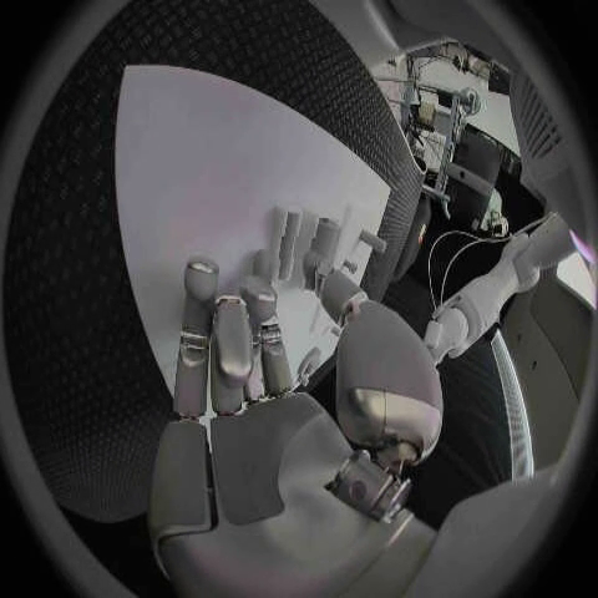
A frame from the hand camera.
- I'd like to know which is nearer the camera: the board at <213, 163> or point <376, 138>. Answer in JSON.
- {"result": "board at <213, 163>"}
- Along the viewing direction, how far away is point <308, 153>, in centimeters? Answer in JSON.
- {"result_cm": 12.6}
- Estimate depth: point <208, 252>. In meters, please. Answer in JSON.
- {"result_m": 0.108}
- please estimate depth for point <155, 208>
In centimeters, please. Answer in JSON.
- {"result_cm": 7.1}
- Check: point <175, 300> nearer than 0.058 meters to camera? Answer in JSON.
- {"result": false}
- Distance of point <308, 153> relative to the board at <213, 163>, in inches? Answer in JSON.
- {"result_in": 3.2}
